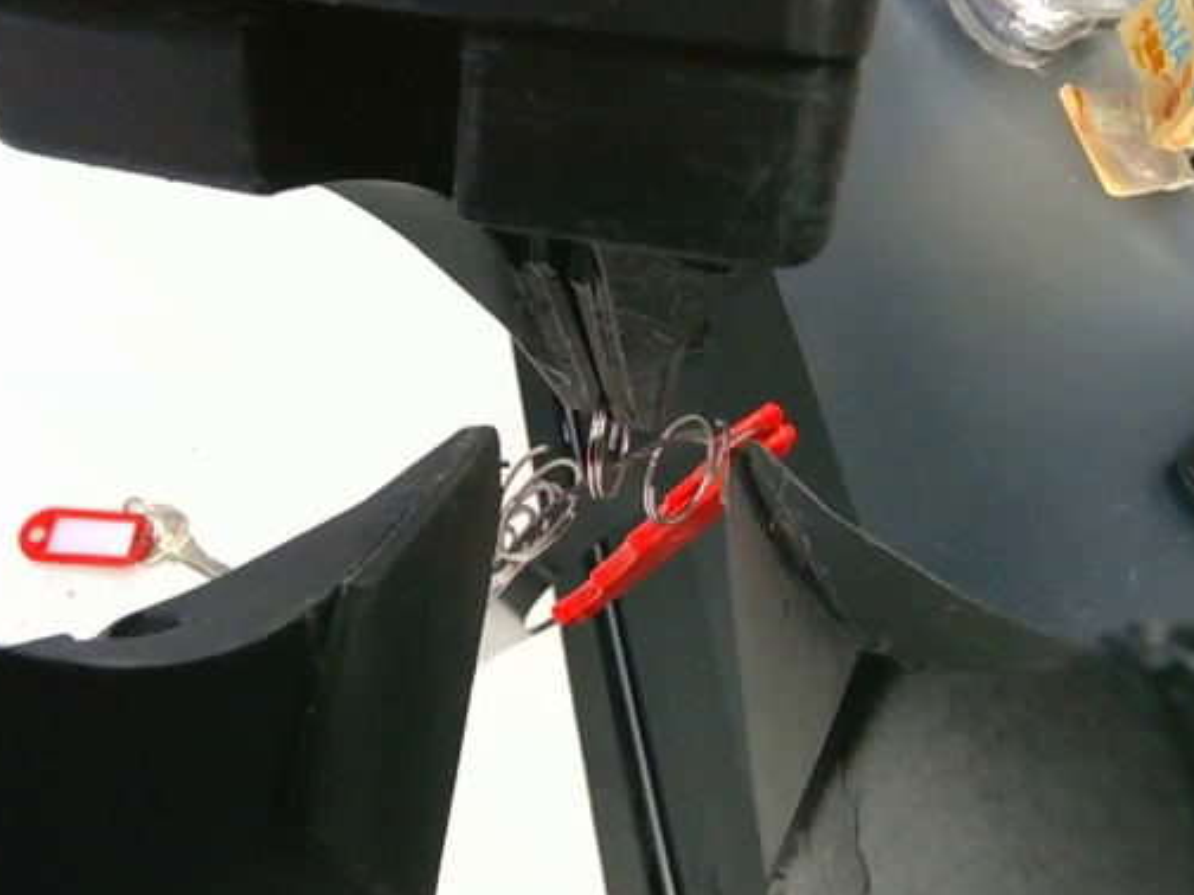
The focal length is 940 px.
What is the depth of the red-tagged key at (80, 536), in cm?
36.3
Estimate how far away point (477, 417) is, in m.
0.448
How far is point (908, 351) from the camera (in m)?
0.546
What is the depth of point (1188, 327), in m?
0.624
